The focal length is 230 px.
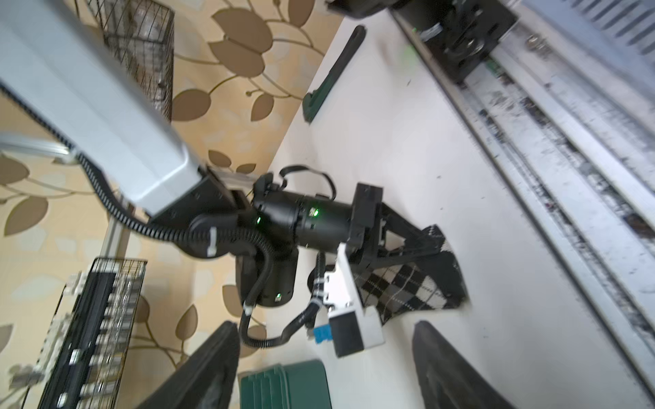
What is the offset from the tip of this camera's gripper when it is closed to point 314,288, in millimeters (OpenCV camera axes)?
(-12, 29, 139)

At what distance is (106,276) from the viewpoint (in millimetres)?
467

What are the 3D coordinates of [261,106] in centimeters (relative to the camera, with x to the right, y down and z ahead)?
(-20.6, -28.3, 70.8)

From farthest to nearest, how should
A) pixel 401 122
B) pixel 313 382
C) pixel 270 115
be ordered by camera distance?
pixel 270 115 → pixel 313 382 → pixel 401 122

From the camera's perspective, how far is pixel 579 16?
0.601ft

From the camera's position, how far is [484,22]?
9.20 inches

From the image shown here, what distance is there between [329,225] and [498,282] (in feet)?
0.546

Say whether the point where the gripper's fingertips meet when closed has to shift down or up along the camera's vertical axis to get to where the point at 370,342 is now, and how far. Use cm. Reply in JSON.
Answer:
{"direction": "down", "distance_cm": 6.2}

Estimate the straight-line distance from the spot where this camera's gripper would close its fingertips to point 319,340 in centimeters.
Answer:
13.3

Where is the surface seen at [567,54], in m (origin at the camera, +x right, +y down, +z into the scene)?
(0.196, -0.115, 0.187)

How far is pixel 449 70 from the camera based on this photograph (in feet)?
0.870

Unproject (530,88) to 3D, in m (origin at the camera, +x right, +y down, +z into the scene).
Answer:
(0.183, -0.098, 0.206)

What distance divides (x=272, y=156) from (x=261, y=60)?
1.123 ft

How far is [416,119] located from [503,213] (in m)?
0.156

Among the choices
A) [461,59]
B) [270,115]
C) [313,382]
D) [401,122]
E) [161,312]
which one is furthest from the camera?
[270,115]

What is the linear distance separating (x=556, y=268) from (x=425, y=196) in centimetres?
13.3

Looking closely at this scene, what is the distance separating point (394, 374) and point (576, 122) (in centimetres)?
31.2

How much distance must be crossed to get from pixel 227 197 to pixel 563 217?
10.94 inches

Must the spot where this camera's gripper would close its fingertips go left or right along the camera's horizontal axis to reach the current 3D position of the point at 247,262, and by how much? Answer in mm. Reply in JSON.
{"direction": "left", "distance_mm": 83}

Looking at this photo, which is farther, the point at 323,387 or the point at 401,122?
the point at 323,387

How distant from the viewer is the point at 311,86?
0.595 meters

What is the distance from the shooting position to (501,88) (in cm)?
22.6

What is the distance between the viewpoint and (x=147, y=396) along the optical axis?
0.528 m

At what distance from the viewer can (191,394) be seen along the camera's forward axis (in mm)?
63

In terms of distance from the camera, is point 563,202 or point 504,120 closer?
point 563,202

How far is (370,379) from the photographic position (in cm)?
33.1
